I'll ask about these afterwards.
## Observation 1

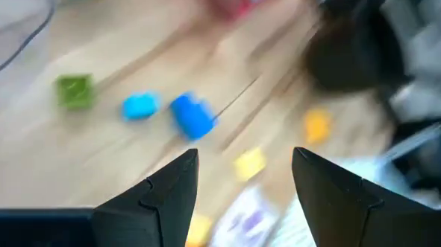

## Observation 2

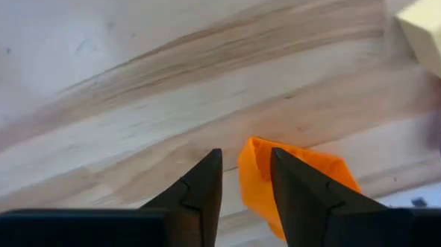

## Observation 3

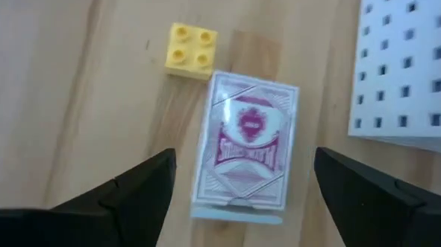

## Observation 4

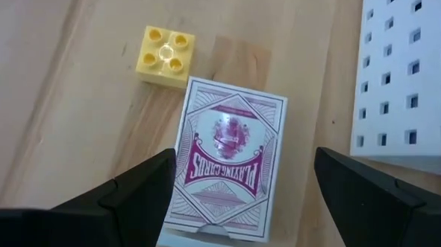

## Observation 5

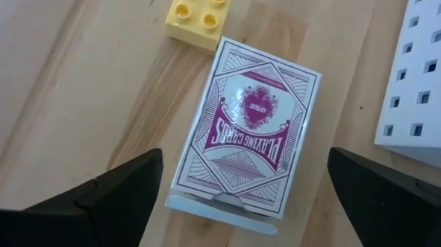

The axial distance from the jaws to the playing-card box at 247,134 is 2.7 centimetres.
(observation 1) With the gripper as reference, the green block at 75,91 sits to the left.
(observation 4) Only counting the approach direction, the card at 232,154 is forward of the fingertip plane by 3.2 centimetres.
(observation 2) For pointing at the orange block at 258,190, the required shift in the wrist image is down.
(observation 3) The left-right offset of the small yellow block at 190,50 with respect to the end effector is 3.4 centimetres to the left.
